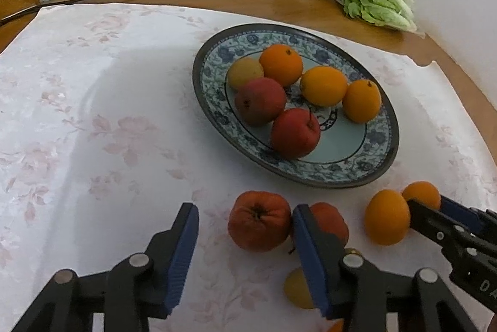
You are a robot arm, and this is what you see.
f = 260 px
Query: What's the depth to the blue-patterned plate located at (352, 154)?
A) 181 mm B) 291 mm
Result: A
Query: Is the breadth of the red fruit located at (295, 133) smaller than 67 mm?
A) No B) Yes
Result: B
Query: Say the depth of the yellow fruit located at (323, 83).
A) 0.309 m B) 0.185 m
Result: B
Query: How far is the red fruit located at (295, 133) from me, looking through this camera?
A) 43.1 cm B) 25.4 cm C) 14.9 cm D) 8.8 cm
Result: C
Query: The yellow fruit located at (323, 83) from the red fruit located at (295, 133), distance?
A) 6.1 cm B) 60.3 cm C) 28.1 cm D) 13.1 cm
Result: A
